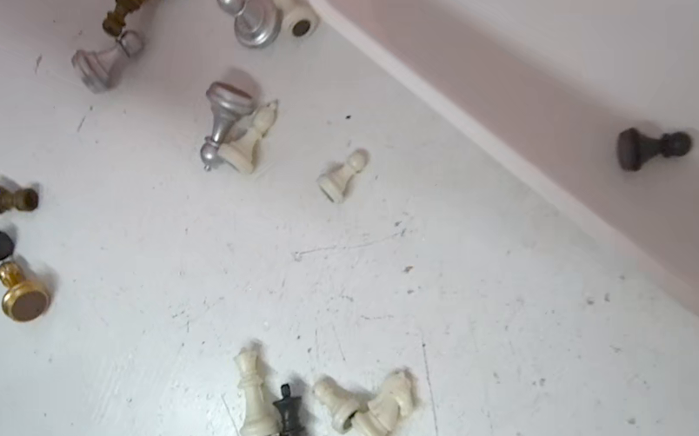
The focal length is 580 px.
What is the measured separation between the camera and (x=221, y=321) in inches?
11.87

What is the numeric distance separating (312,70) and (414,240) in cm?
9.9

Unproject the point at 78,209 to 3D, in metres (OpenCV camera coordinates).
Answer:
(-0.165, -0.004, 0.341)

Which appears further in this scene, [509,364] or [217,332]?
[217,332]

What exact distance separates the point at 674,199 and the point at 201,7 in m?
0.26

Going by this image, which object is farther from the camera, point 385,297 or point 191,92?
point 191,92

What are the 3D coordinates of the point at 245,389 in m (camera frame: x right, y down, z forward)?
(-0.052, 0.079, 0.282)

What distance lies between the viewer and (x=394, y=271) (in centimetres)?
27.7

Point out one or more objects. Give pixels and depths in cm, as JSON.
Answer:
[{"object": "storage box", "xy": [398, 13], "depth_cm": 29.2}, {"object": "black pawn", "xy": [655, 148], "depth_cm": 24.4}]

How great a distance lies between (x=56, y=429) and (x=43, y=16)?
24.5 cm

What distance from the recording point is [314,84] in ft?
0.99

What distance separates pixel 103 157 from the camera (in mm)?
341

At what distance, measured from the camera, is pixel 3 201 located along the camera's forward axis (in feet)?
1.16

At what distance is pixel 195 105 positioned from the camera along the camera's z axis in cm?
32.6

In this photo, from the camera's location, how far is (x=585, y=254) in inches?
9.94

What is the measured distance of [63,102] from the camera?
357 mm

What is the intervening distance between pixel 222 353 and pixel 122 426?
0.07m

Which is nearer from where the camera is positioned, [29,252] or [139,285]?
[139,285]
